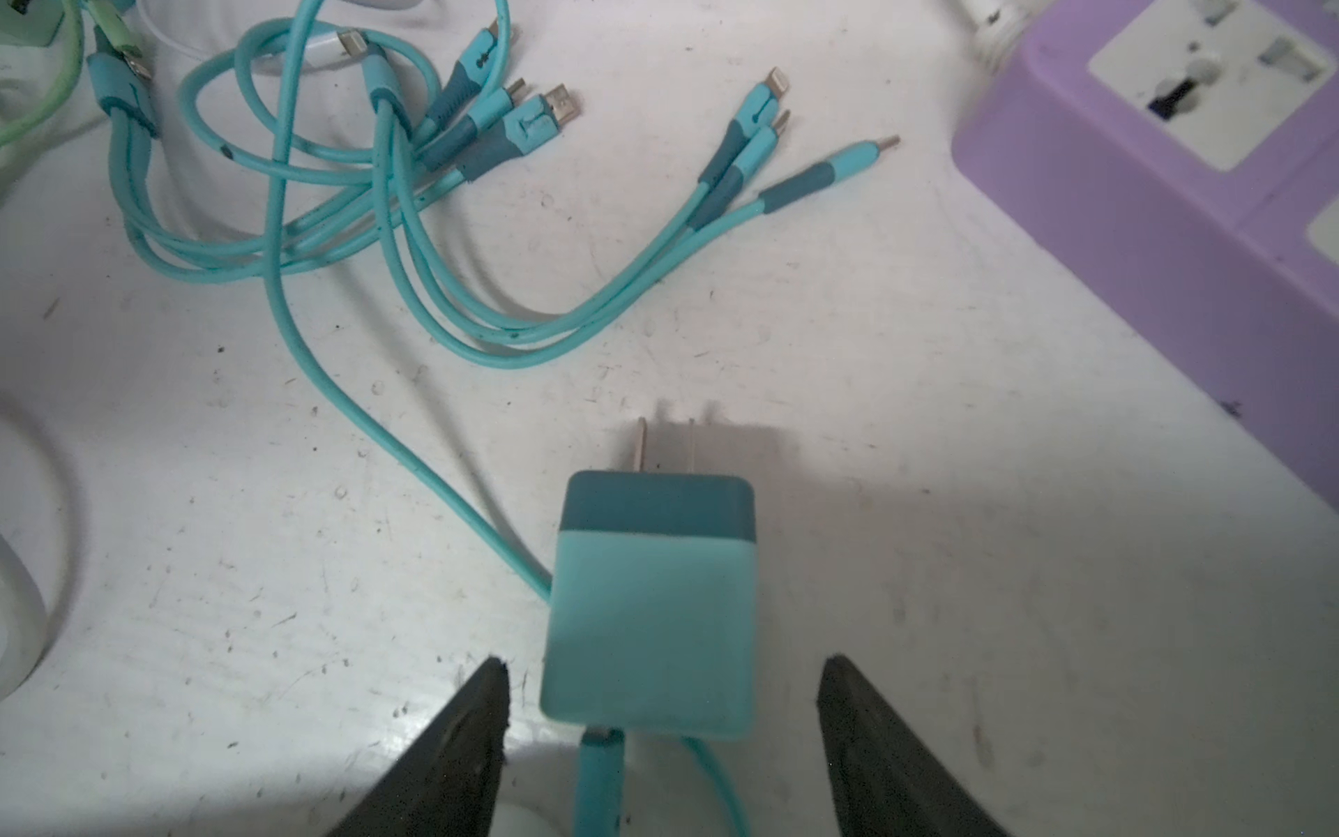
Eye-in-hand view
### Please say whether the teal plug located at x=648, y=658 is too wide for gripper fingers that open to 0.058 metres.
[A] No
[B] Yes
A

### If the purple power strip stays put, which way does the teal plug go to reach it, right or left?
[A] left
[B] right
B

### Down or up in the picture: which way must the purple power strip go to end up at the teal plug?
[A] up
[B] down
B

